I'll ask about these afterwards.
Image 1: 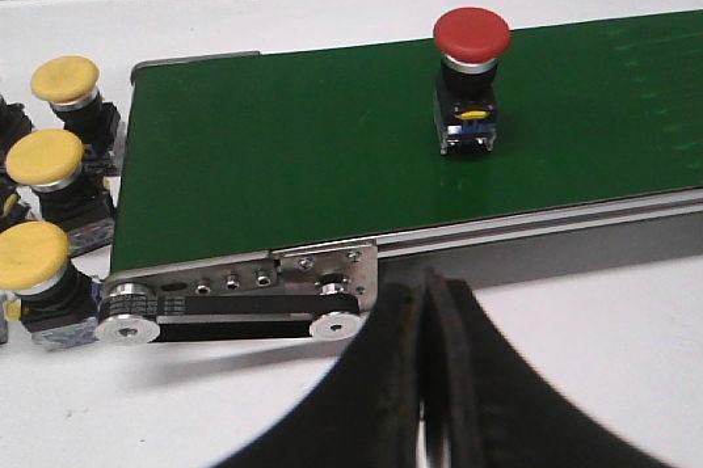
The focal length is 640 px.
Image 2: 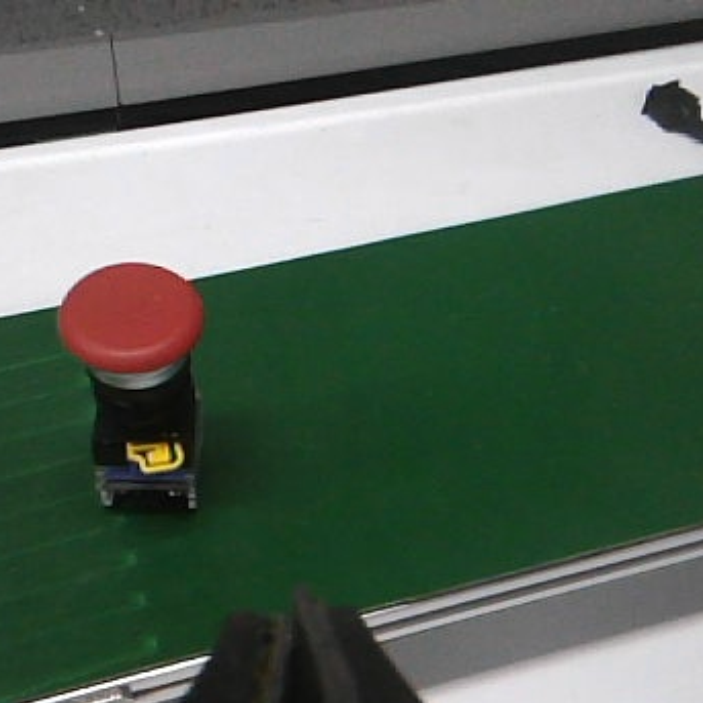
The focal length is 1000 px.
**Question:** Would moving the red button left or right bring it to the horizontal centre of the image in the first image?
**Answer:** Left.

